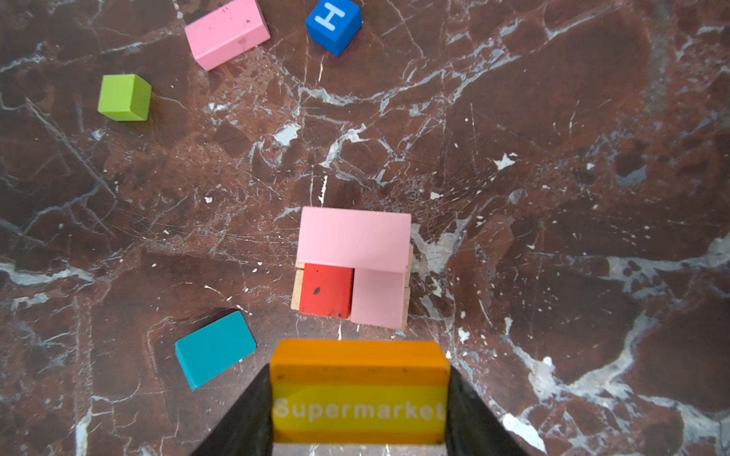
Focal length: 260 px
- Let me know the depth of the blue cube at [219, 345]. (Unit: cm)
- 17.3 cm
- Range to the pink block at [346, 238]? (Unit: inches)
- 5.4 in
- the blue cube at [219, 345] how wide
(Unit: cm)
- 3.0 cm
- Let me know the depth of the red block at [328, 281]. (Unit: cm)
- 15.2 cm
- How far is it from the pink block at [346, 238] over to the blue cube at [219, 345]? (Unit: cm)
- 11.6 cm
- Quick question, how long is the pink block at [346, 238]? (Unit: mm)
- 60 mm
